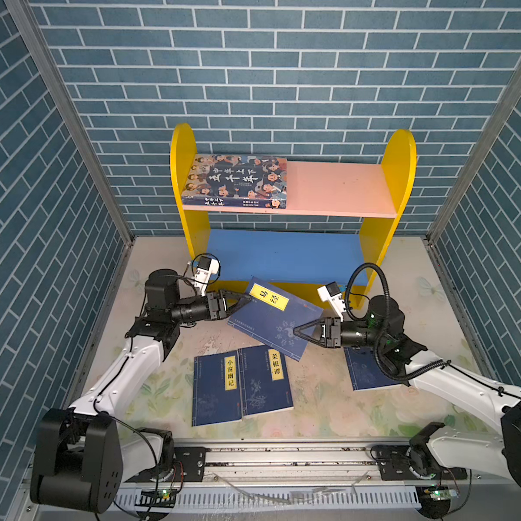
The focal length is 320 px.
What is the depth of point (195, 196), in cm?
71.9
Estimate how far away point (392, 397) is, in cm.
85.4
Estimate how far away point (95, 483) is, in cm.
40.2
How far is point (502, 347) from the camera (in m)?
0.91
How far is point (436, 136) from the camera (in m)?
0.97
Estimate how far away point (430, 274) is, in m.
1.15
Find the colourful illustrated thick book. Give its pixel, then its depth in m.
(209, 181), 0.757 m
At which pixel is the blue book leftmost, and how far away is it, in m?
(216, 394), 0.852 m
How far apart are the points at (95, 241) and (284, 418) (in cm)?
81.5
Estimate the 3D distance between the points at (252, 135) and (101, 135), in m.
0.46
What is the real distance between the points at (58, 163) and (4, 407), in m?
0.62
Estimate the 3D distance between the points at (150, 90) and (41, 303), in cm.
62.7
